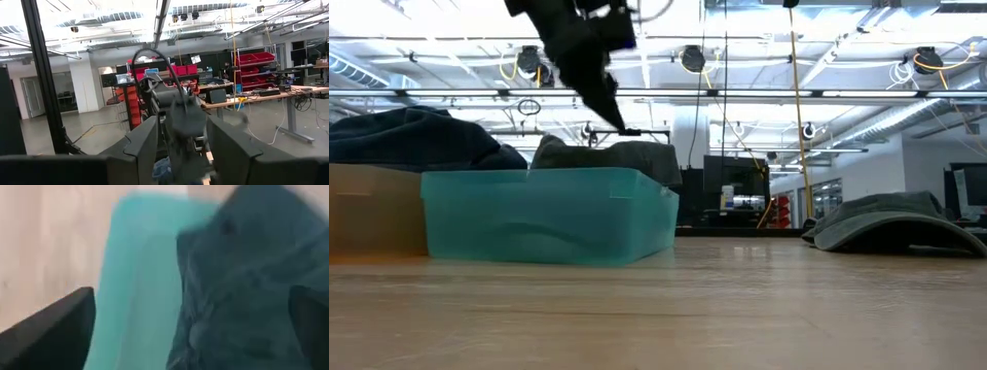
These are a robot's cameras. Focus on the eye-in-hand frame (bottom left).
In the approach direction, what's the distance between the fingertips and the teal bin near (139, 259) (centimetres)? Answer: Looks like 15.8 centimetres.
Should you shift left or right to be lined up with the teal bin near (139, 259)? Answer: left
